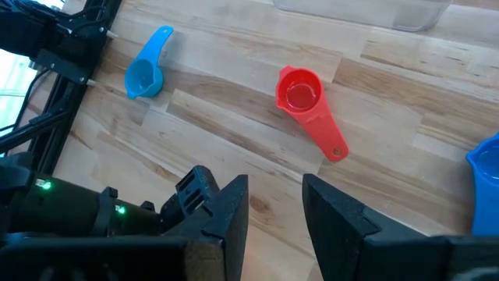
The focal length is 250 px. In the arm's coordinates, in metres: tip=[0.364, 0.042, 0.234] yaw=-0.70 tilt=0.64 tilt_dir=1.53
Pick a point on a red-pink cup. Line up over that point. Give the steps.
Red-pink cup: at (300, 93)
Going straight down, the gripper lands at: (339, 177)
Gap right in the image: about -0.045 m
Gap up in the image: about 0.116 m
Image right, in the arm's axes = (cos(yaw), sin(yaw)) = (cos(-0.70), sin(-0.70)) = (0.765, -0.644)
Image up, in the arm's axes = (-sin(yaw), cos(yaw)) = (0.644, 0.765)
Move = gap right * image right + gap up * image up = -0.045 * (0.765, -0.644) + 0.116 * (0.644, 0.765) = (0.040, 0.118) m
Target = tip + move = (0.364, 0.042) + (0.040, 0.118) = (0.404, 0.160) m
Distance to move = sqrt(0.040^2 + 0.118^2) = 0.125 m
Lined up before the move (within 0.02 m)? 0.125 >= 0.02, so no
